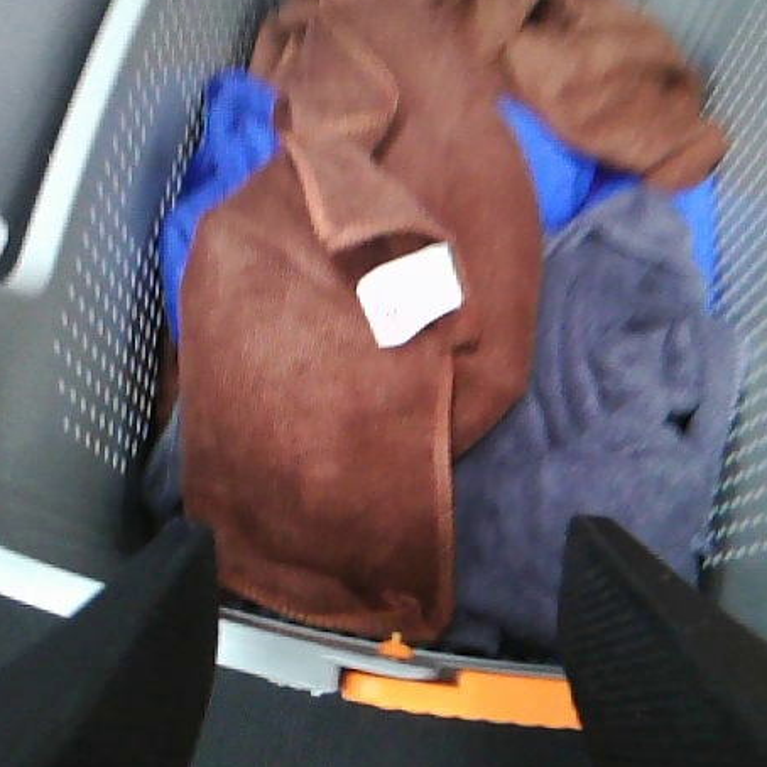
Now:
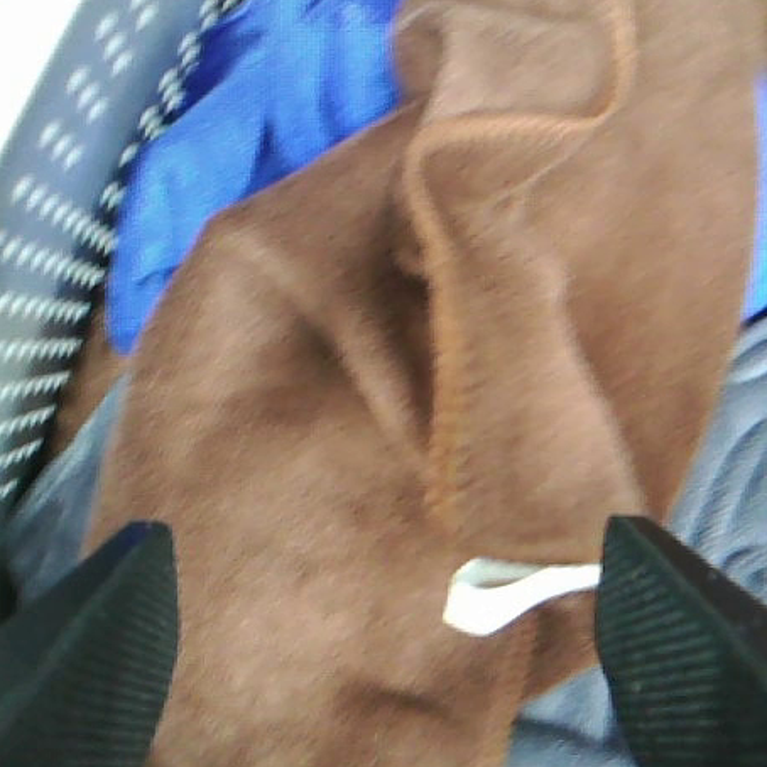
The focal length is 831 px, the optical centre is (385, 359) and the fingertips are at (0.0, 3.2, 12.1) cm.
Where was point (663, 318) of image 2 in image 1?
[487, 215]
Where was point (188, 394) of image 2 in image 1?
[211, 299]
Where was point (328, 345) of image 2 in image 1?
[281, 254]
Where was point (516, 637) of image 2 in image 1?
[438, 362]
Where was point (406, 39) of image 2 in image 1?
[276, 116]
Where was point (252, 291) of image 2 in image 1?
[231, 240]
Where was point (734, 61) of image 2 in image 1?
[474, 91]
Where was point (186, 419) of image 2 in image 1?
[213, 311]
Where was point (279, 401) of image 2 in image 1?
[261, 289]
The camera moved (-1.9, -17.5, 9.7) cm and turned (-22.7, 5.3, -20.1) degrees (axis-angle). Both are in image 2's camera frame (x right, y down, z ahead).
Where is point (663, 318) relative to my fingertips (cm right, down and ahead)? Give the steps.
In image 1: (487, 215)
Lens distortion: small
With the camera's turn undone = (487, 215) rotated by (22.7, -5.3, 20.1) degrees = (533, -119)
Shift in y = -119 − 318 = -437 px
Pixels from centre = -119 − 359 = -478 px
Depth = (focal length × move down − pixels from centre × move ahead) / shift = (831 × (-17.5) − (-478) × 9.7) / (-437) = (-14542.5 − (-4636.6)) / (-437) = -9905.9 / (-437) = 22.7 cm
Right of the camera = (x − centre x) × depth / focal length = (663 − 385) × 22.7 / 831 = 7.6 cm
Down from the camera = (y − centre y) × depth / focal length = (318 − 359) × 22.7 / 831 = -1.1 cm
From the fingertips = (right, down, depth) − fingertips = (7.6, -1.1, 22.7) − (0.0, 3.2, 12.1) = (7.6, -4.3, 10.6) cm
Would closing now pinch that exact spot? no
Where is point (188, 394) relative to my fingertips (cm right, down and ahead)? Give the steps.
In image 1: (211, 299)
Lens distortion: small
With the camera's turn undone = (211, 299) rotated by (22.7, -5.3, 20.1) degrees = (201, -145)
Shift in y = -145 − 394 = -539 px
Pixels from centre = -145 − 359 = -504 px
Depth = (focal length × move down − pixels from centre × move ahead) / shift = (831 × (-17.5) − (-504) × 9.7) / (-539) = (-14542.5 − (-4888.8)) / (-539) = -9653.7 / (-539) = 17.9 cm
Right of the camera = (x − centre x) × depth / focal length = (188 − 385) × 17.9 / 831 = -4.2 cm
Down from the camera = (y − centre y) × depth / focal length = (394 − 359) × 17.9 / 831 = 0.8 cm
From the fingertips = (right, down, depth) − fingertips = (-4.2, 0.8, 17.9) − (0.0, 3.2, 12.1) = (-4.2, -2.4, 5.8) cm
Would closing now pinch that exact spot? no
